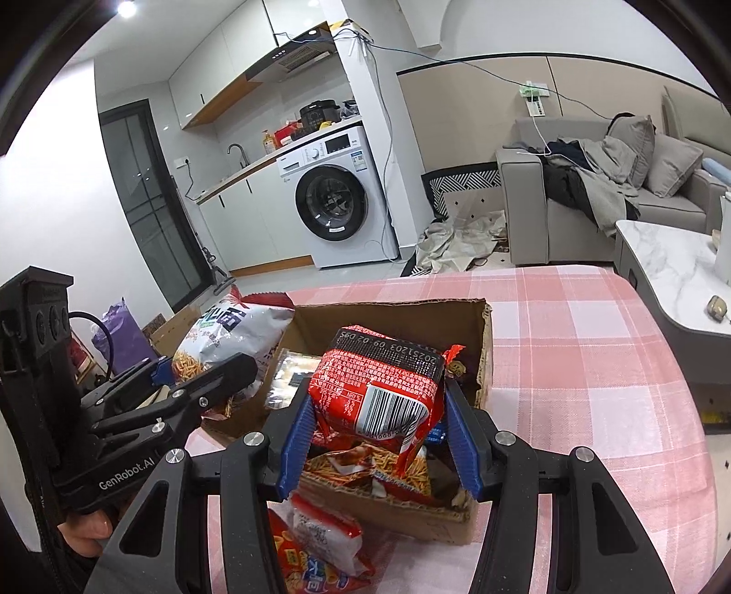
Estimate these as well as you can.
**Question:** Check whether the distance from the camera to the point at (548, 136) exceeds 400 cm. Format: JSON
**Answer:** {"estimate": false}

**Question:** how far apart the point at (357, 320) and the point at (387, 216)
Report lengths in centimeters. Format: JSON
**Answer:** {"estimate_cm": 176.4}

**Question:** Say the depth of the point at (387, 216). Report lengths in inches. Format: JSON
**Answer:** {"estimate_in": 74.3}

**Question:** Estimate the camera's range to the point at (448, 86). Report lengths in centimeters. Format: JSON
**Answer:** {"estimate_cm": 173.0}

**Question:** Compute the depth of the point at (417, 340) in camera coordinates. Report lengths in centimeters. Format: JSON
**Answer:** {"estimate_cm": 26.2}

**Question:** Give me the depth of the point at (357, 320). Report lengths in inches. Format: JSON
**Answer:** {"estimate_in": 10.8}

